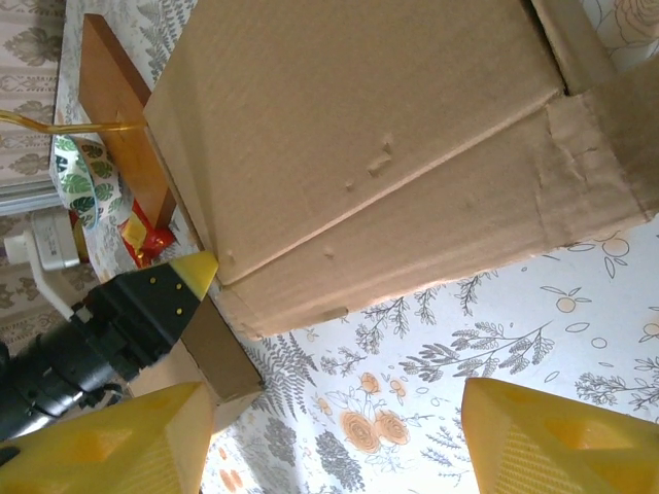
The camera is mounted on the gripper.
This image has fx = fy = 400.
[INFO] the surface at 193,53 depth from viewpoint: 10 inches
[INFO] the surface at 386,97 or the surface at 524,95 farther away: The surface at 386,97
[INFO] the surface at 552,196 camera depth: 6 inches
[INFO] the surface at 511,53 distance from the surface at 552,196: 2 inches
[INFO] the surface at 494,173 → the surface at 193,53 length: 8 inches
